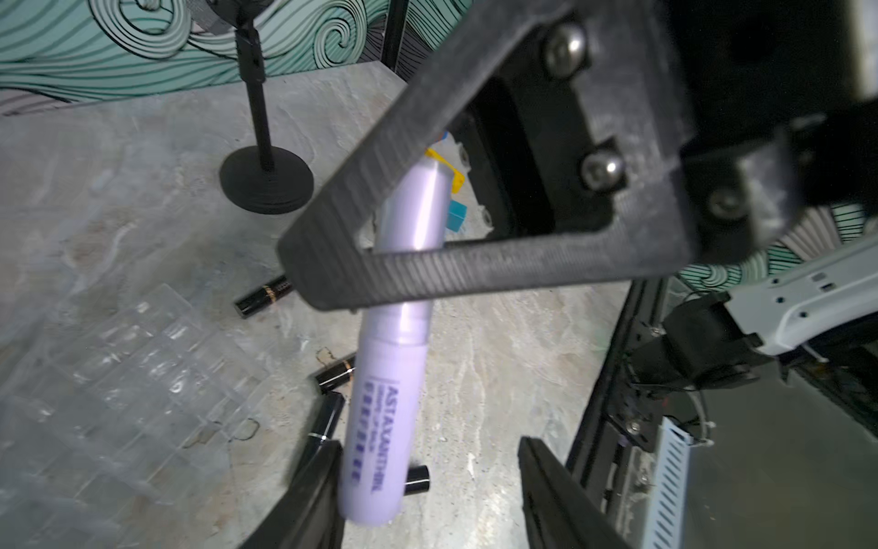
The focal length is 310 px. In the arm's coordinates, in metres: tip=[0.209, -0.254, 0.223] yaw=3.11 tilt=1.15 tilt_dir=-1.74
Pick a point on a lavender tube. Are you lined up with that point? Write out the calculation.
Lavender tube: pixel (379, 427)
Where the gripper would land, going straight down: (358, 507)
Gap right in the image: about -0.020 m, after correcting for the viewing angle (in raw pixels, the point is right of the landing spot)
Gap up in the image: about 0.000 m
Image right, in the arm's axes = (cos(yaw), sin(yaw)) = (cos(3.11), sin(3.11)) = (-1.000, 0.032)
Image up, in the arm's axes = (-sin(yaw), cos(yaw)) = (-0.032, -1.000)
Move = gap right * image right + gap up * image up = -0.020 * (-1.000, 0.032) + 0.000 * (-0.032, -1.000) = (0.020, -0.001) m
New position = tip + move = (0.209, -0.254) + (0.020, -0.001) = (0.229, -0.255) m
Distance to move = sqrt(0.020^2 + (-0.001)^2) = 0.02002 m
Lined up (within 0.02 m)? 0.02002 >= 0.02, so no
